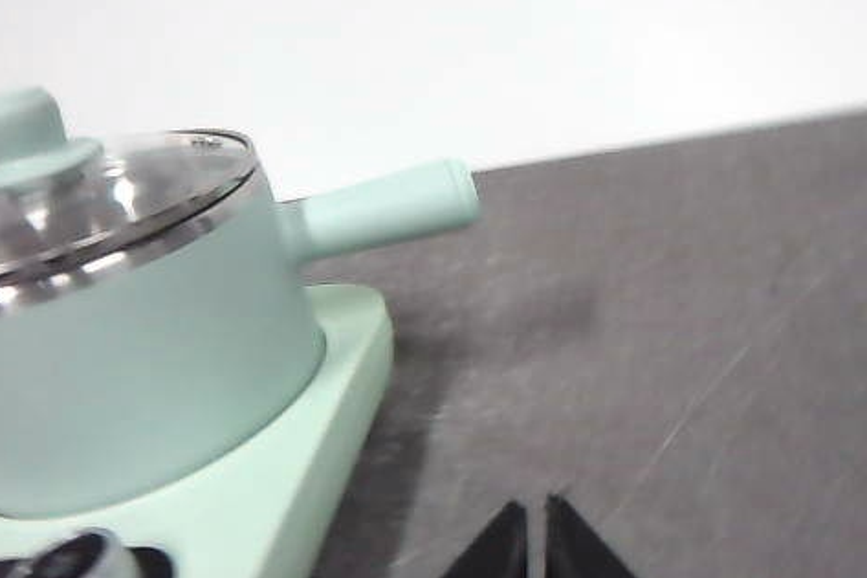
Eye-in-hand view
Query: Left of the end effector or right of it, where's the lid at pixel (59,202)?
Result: Left.
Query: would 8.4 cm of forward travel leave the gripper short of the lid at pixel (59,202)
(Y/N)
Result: Y.
